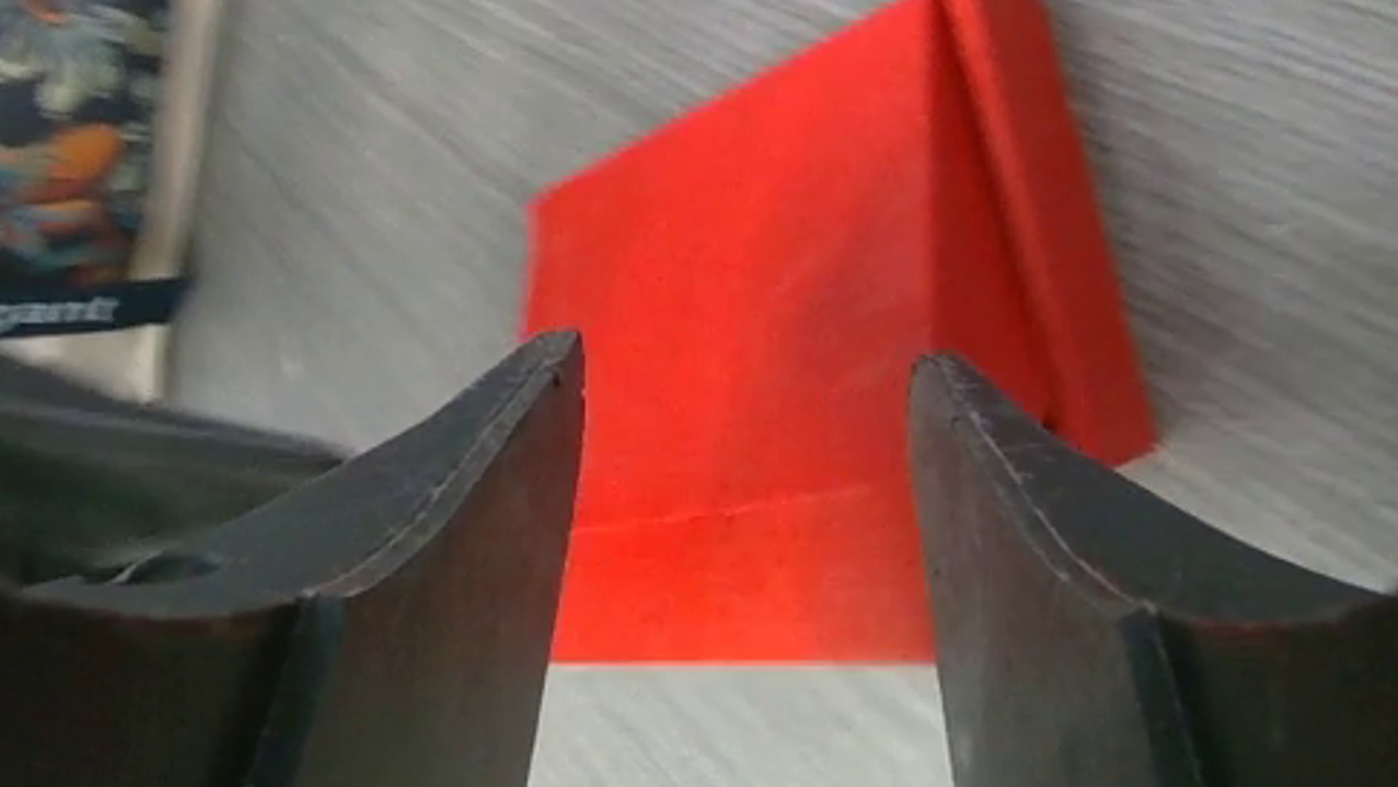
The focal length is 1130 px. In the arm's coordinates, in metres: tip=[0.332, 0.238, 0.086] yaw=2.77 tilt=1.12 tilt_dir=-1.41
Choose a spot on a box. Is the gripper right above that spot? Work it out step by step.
Box: at (802, 315)
Spot straight below the gripper: (864, 351)
Error right in the picture ≈ -0.014 m
Error up in the picture ≈ 0.004 m
Picture right, in the arm's axes = (cos(yaw), sin(yaw)) = (cos(2.77), sin(2.77)) = (-0.932, 0.363)
Picture up, in the arm's axes = (-sin(yaw), cos(yaw)) = (-0.363, -0.932)
Move = error right × picture right + error up × picture up = -0.014 × (-0.932, 0.363) + 0.004 × (-0.363, -0.932) = (0.012, -0.009) m
New position = tip + move = (0.332, 0.238) + (0.012, -0.009) = (0.344, 0.229) m
Distance to move = √(0.012² + (-0.009)²) = 0.015 m
Lined up (within 0.02 m)? 0.015 < 0.02, so yes
